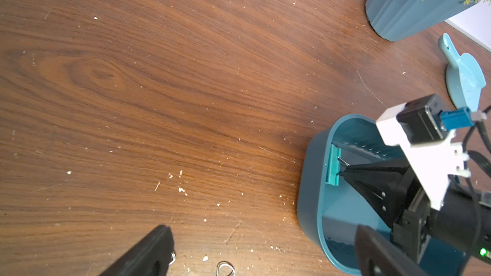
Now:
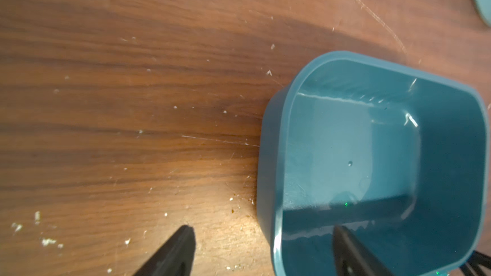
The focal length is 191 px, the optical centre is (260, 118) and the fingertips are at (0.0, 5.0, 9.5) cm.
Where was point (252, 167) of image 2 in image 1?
[295, 178]
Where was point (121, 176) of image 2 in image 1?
[224, 162]
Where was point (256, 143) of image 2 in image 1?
[300, 163]
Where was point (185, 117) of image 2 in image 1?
[263, 137]
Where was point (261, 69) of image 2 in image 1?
[307, 119]
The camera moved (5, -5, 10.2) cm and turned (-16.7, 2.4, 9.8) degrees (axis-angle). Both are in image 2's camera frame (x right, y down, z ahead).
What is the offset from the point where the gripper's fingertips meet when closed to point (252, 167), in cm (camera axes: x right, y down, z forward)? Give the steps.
Match in image 1: (295, 178)
Lens distortion: small
With the camera's turn undone = (295, 178) rotated by (16.7, -2.4, -9.8) degrees = (290, 115)
Disparity in y = 115 - 167 = -52 px
Pixels from centre = 115 - 118 = -3 px
Depth = (focal length * move down - pixels from centre * move ahead) / disparity = (191 * (-5) - (-3) * 10.2) / (-52) = (-955 - (-30.6)) / (-52) = -924.4 / (-52) = 17.8 cm
Right of the camera ≈ -0.8 cm
Down from the camera ≈ 4.3 cm
From the fingertips = (right, down, depth) - fingertips = (-0.8, 4.3, 17.8) - (0.0, 5.0, 9.5) = (-0.8, -0.7, 8.3) cm
Between the fingers? no
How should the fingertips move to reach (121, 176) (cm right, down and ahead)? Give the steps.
Match in image 1: (224, 162)
Lens distortion: small
With the camera's turn undone = (224, 162) rotated by (16.7, -2.4, -9.8) degrees = (220, 112)
Disparity in x = 220 - 121 = 99 px
Pixels from centre = 220 - 260 = -40 px
Depth = (focal length * move right - pixels from centre * move ahead) / disparity = (191 * 5 - (-40) * 10.2) / 99 = (955 - (-408)) / 99 = 1363 / 99 = 13.8 cm
Right of the camera ≈ -10.1 cm
Down from the camera ≈ 3.9 cm
From the fingertips = (right, down, depth) - fingertips = (-10.1, 3.9, 13.8) - (0.0, 5.0, 9.5) = (-10.1, -1.1, 4.3) cm
Between the fingers? no
